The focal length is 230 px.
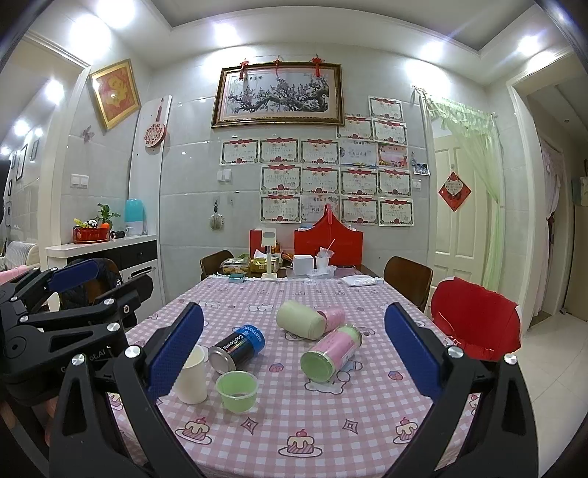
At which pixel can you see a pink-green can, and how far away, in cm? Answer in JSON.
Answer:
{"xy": [330, 355], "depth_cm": 34.2}

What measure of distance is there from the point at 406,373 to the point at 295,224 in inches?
49.41

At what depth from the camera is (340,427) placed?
23.5 cm

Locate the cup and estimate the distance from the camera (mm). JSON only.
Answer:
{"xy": [193, 379], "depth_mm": 257}

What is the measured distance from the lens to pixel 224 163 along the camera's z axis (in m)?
1.508

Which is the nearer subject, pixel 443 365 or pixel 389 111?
pixel 443 365

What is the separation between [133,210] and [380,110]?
2013 millimetres

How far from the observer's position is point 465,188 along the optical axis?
5.936 feet

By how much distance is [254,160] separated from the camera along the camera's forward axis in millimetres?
1499

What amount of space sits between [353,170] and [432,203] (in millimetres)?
675

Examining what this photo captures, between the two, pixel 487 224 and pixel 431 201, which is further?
pixel 487 224

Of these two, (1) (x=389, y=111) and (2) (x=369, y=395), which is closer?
(2) (x=369, y=395)

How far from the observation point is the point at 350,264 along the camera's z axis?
52.33 inches

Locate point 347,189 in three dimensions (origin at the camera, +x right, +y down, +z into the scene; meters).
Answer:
(0.371, -0.340, 1.492)

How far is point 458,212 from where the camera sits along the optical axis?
192.2 cm

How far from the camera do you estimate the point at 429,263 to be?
4.959 feet

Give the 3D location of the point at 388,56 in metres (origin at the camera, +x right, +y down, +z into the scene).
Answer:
(0.834, -1.604, 1.364)

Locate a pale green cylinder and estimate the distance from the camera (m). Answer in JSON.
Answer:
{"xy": [300, 319], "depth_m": 0.497}

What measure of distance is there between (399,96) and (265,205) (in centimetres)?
139.5

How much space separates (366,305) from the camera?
70.7cm
